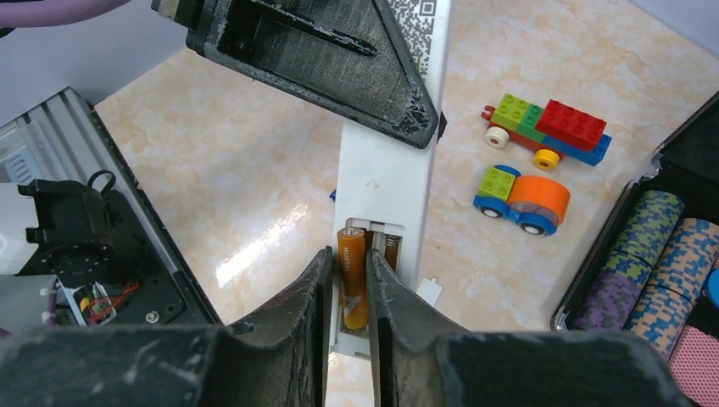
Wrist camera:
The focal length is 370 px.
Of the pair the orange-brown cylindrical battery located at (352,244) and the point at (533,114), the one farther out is the point at (533,114).
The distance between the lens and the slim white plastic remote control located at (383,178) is 13.7 centimeters.
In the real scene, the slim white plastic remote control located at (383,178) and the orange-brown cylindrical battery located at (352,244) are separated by 2.7 centimeters, point to point.
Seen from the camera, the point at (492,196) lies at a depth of 41.0 centimeters.
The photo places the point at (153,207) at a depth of 48.2 centimeters.
